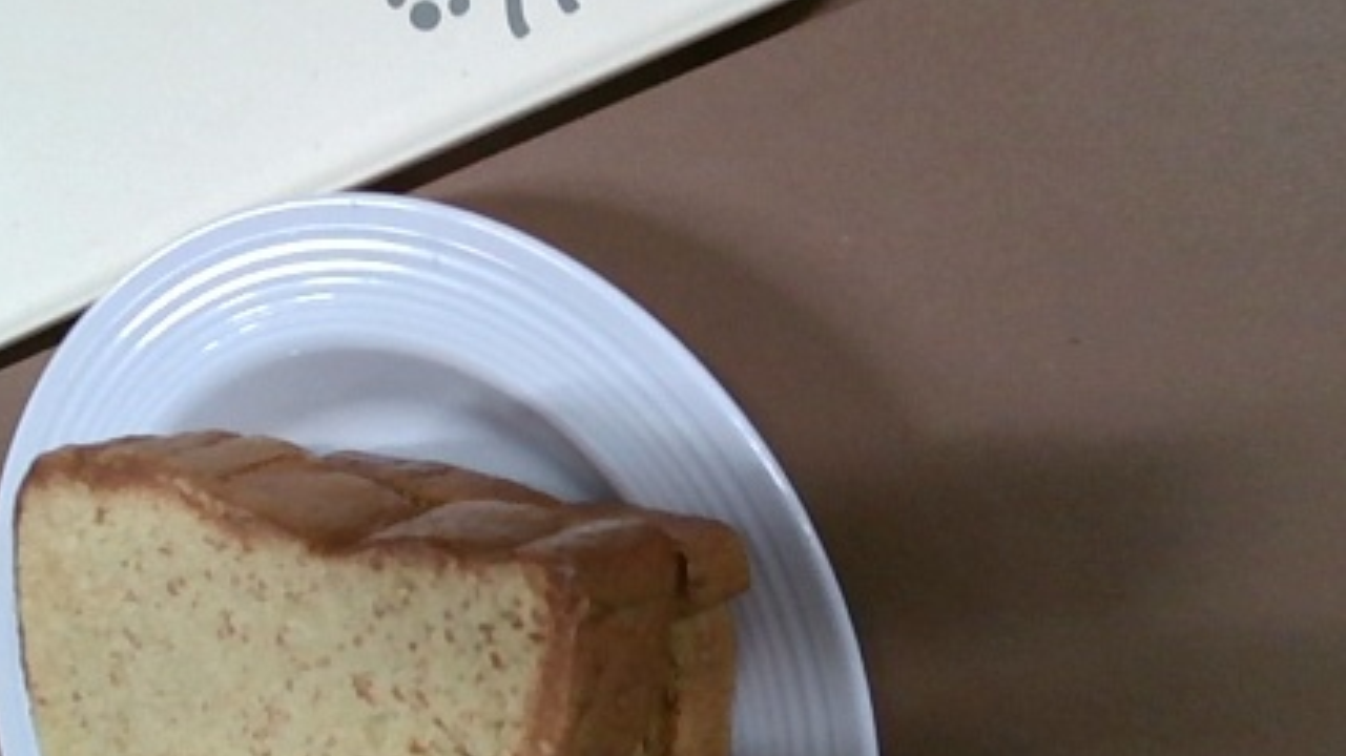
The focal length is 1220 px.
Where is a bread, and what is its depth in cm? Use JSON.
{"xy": [275, 631], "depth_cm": 16.4}
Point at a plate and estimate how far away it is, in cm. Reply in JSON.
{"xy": [354, 322], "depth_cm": 25.0}
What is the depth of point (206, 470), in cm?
18.1
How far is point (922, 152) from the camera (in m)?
0.225
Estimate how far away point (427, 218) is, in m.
0.232
